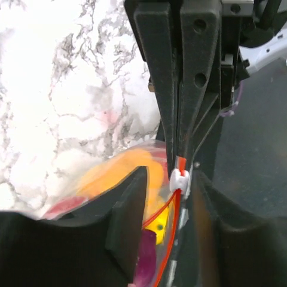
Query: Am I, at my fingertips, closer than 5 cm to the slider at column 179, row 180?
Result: Yes.
